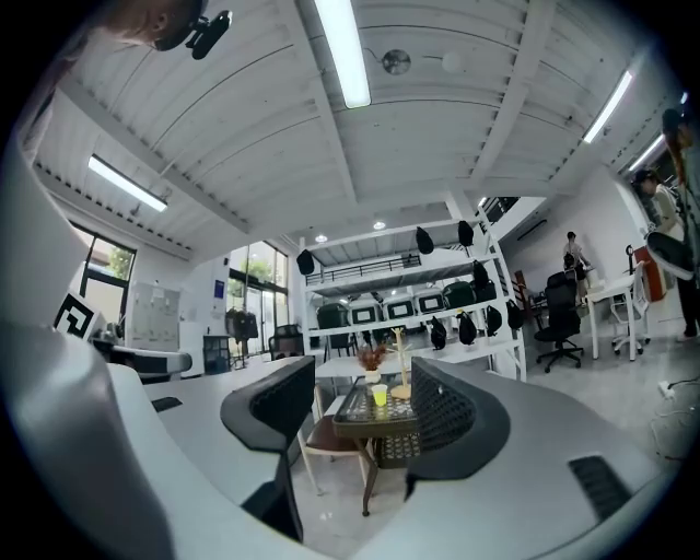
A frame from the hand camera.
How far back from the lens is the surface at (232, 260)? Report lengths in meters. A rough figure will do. 4.01
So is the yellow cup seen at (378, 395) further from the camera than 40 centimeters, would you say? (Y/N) Y.
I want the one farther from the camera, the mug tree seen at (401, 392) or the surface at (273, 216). surface at (273, 216)
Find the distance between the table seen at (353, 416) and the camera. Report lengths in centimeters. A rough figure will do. 58
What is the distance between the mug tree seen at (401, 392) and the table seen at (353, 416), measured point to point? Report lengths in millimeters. 273
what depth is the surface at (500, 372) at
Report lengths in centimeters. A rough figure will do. 138
